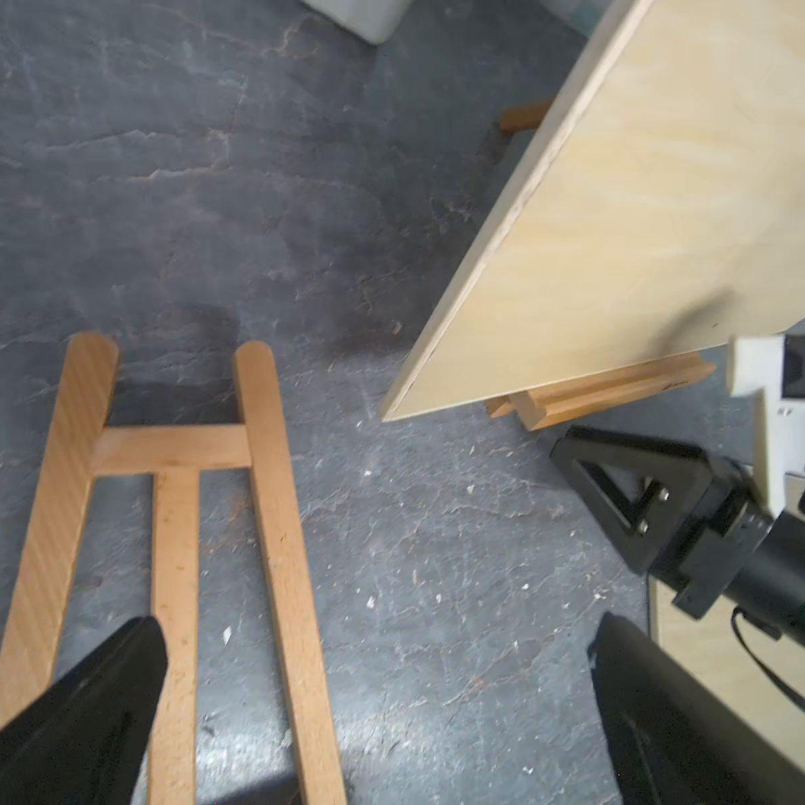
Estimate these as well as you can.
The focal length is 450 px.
> How far left or right should I steer the arm to line up with the ledge at <603, 394>? [inches]
5.7 in to the right
> How far past the fingertips, in the pointing direction, is the ledge at <603, 394>? [inches]
7.5 in
